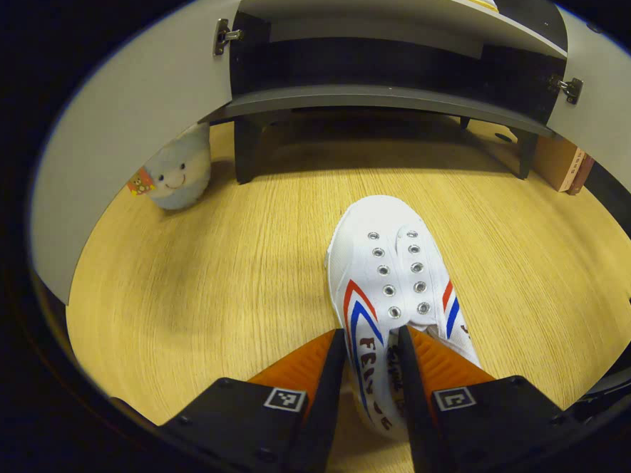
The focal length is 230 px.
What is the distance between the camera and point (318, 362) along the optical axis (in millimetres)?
102

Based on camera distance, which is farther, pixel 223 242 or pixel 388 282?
pixel 223 242

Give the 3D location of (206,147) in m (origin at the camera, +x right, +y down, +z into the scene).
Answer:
(-0.159, -0.135, 0.270)

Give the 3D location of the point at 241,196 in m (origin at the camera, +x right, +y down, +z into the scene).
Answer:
(-0.100, -0.059, 0.289)

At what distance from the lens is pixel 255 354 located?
6.23 inches

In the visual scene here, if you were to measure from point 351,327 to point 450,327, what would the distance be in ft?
0.213

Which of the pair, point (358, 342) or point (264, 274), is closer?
point (358, 342)

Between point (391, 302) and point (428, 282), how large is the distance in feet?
0.101

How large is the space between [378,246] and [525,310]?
0.554ft

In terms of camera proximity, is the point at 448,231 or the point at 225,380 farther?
the point at 448,231

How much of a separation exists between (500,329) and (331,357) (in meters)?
0.154

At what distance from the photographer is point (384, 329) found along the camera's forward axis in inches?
4.96

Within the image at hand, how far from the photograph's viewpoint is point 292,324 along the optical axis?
0.568 feet

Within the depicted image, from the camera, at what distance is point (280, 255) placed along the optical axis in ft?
0.721

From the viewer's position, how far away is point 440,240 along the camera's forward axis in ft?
0.684

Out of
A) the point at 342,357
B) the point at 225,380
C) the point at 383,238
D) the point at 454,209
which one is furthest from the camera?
the point at 454,209

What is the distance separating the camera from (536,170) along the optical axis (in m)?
0.281

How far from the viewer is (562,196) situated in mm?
227

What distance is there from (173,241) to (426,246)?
0.924ft

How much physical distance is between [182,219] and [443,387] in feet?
1.086

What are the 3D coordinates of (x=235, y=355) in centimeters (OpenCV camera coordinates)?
(-7.2, 11.0, 15.8)

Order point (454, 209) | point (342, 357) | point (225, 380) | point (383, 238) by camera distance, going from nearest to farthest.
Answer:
point (225, 380) → point (342, 357) → point (383, 238) → point (454, 209)

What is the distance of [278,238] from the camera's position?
9.19 inches
